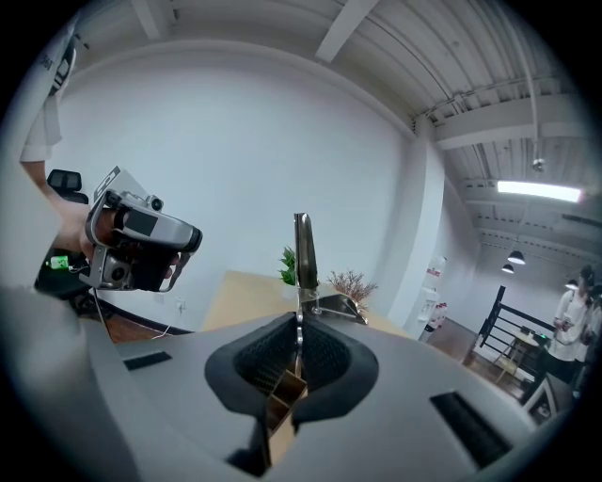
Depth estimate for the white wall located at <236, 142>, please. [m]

0.80 meters

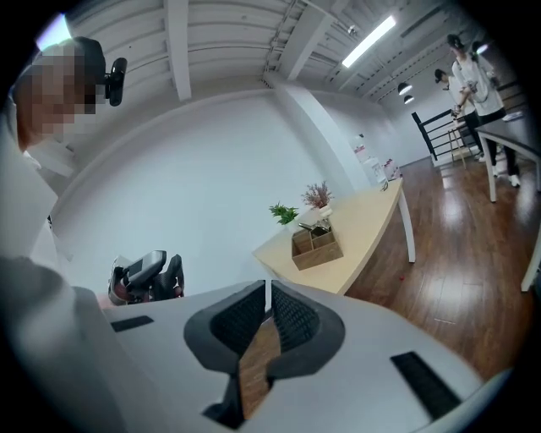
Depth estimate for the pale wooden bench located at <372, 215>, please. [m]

0.52 meters

